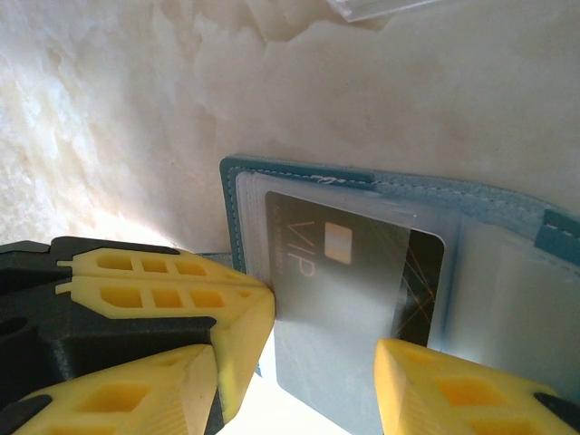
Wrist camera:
camera depth of the point at (490,70): 7.3 cm
range to the point at (536,39): 6.7 cm
camera range to the point at (408,165): 9.1 cm
the point at (417,277) distance from viewpoint: 9.3 cm
the point at (34,246) z distance from camera: 10.5 cm
estimated depth of the point at (444,278): 9.0 cm
